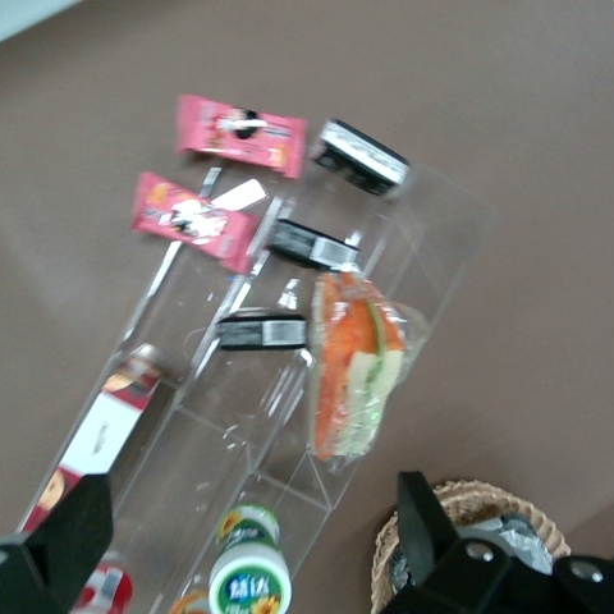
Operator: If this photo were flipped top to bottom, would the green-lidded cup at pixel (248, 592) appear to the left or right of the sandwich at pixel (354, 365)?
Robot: Left
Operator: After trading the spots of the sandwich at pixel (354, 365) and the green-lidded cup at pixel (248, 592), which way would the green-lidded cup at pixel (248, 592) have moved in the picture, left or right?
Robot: Right
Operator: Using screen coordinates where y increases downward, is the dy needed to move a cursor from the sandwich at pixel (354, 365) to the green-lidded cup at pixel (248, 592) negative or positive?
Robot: Positive
